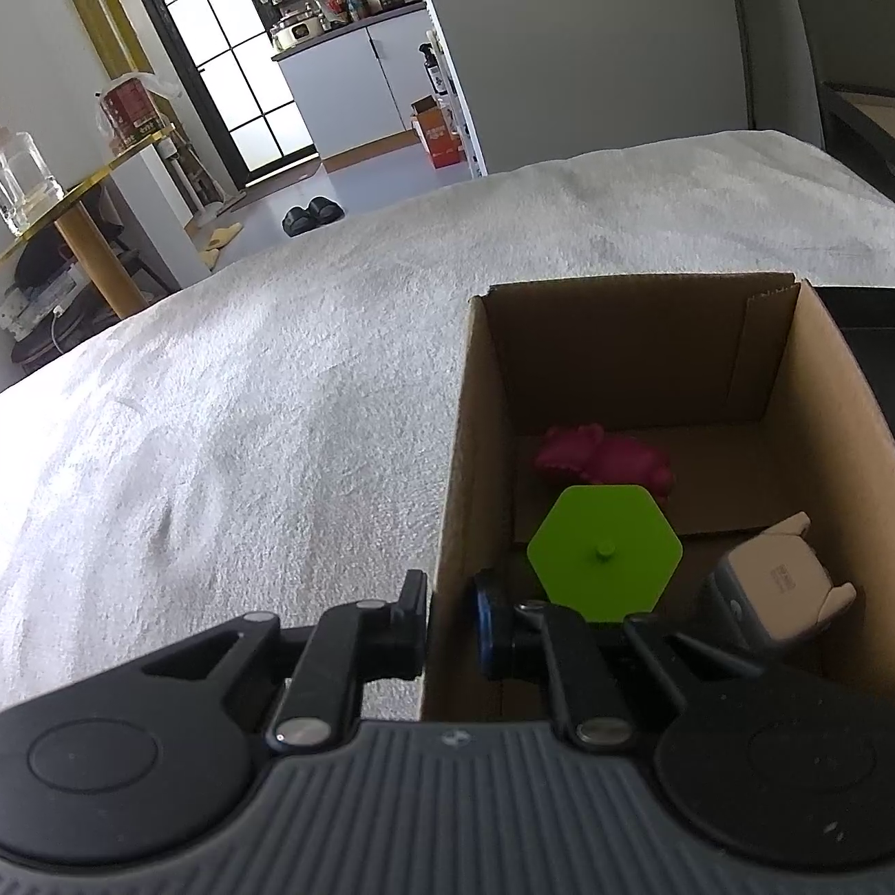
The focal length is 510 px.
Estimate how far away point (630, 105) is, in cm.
113.7
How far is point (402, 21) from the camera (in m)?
1.68
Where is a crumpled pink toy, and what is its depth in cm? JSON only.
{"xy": [598, 458], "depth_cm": 20.3}
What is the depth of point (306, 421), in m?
0.34
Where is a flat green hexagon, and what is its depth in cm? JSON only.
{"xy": [605, 551], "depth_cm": 16.3}
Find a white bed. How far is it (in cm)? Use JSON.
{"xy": [254, 427], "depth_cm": 35.6}
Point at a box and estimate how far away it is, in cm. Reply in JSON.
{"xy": [867, 441], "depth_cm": 12.9}
